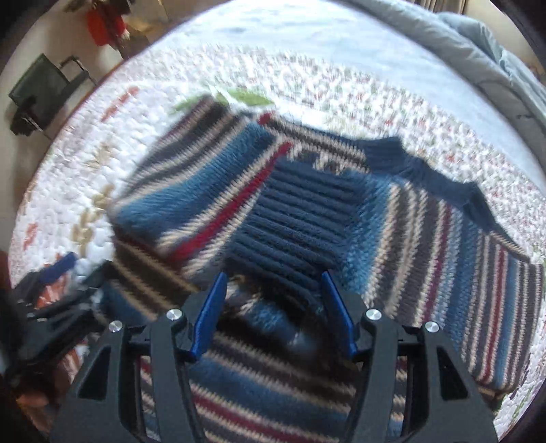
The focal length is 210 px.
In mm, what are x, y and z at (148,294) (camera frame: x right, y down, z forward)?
(-115, 65, 158)

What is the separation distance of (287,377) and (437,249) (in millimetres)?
175

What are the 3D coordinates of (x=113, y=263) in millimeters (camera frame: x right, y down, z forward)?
(-167, 40, 166)

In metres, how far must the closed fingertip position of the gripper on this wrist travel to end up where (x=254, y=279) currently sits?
0.03

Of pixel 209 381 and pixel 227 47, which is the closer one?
pixel 209 381

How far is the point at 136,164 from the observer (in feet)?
0.67

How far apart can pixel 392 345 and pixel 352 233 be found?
0.11 meters

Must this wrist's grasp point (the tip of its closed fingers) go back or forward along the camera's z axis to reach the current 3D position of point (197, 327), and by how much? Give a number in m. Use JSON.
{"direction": "back", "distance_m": 0.057}

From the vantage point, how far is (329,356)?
0.13 meters

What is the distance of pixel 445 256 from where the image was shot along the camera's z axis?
151mm

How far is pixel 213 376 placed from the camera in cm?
13.3

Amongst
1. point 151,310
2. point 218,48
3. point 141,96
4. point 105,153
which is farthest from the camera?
point 218,48

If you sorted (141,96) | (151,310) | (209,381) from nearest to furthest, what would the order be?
1. (209,381)
2. (151,310)
3. (141,96)

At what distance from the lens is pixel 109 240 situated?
17.3 centimetres

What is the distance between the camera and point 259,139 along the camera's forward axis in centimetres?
20.4

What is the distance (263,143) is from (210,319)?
17.3 cm

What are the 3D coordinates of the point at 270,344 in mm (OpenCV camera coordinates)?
(-3, 91, 139)

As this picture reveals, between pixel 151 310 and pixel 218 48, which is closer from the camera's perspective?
pixel 151 310

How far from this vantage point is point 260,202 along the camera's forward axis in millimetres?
170

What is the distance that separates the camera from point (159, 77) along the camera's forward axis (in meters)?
0.28

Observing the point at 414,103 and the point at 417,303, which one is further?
the point at 414,103

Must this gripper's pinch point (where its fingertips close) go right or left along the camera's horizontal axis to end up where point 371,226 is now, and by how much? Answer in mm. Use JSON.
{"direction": "right", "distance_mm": 77}

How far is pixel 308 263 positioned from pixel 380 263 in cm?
6.2

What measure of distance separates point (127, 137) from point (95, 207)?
10.8cm

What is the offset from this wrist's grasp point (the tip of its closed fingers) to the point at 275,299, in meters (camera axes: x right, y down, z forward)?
(0.000, 0.018, 0.016)

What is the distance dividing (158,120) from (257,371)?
310 millimetres

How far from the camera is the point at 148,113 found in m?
0.23
